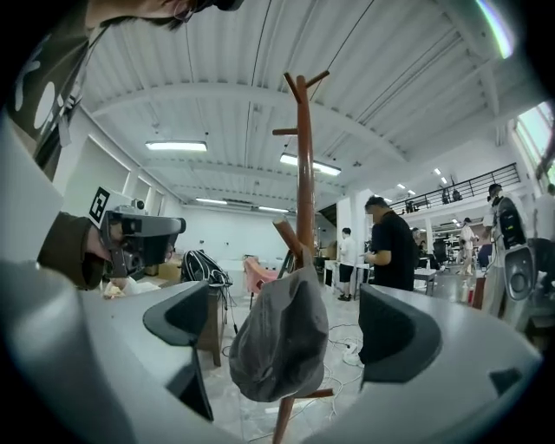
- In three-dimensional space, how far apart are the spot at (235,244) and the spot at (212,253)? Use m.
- Roughly 1.03 m.
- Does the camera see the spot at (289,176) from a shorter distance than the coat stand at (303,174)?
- Nope.
